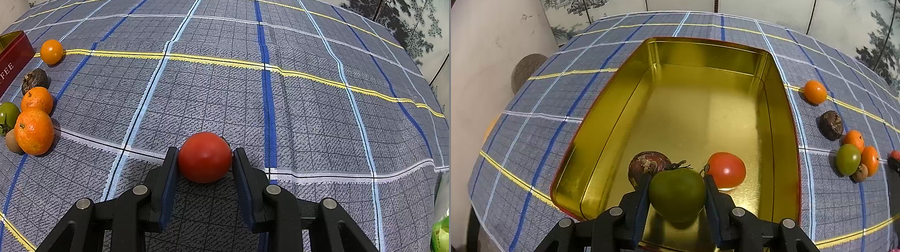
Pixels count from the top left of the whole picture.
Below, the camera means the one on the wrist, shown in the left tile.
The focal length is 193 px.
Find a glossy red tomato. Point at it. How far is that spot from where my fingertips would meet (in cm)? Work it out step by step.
Where the fingertips would meet: pixel (206, 157), depth ≈ 12.9 cm
Glossy red tomato: pixel (206, 157), depth ≈ 10.1 cm
Forward = object depth - fingertip depth = 10.1 - 12.9 = -2.8 cm
Right of the fingertips ≈ 0.0 cm
Down from the fingertips ≈ -0.8 cm
Straight-line distance = sqrt(forward^2 + right^2 + down^2) = sqrt((-2.8)^2 + 0.0^2 + (-0.8)^2) = 2.9 cm
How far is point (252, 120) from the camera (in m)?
0.15
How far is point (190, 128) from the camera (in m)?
0.14
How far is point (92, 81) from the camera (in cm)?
17.7
